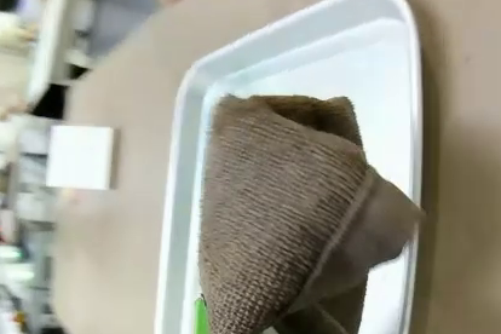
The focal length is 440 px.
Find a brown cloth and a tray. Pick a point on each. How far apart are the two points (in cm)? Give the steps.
Brown cloth: at (300, 217), depth ≈ 10.4 cm
Tray: at (351, 45), depth ≈ 29.4 cm
Gap across the image ≈ 13.7 cm
Depth gap = 29.4 − 10.4 = 19.0 cm
Straight-line distance = √(gap across the image² + depth gap²) = √(13.7² + 19.0²) = 23.4 cm
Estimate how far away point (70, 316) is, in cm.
93.6
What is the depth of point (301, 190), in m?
0.10
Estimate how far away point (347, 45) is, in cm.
29.7
